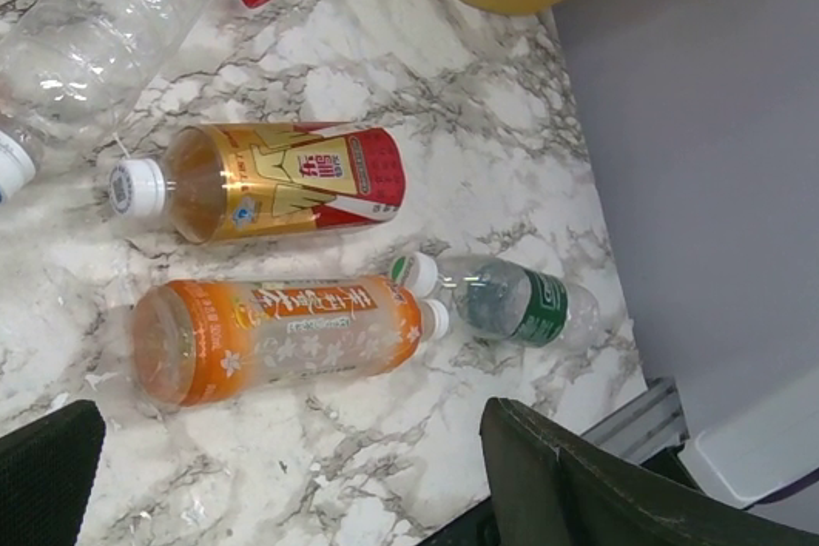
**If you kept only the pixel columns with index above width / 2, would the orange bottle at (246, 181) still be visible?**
No.

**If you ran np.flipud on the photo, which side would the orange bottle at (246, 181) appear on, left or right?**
Left.

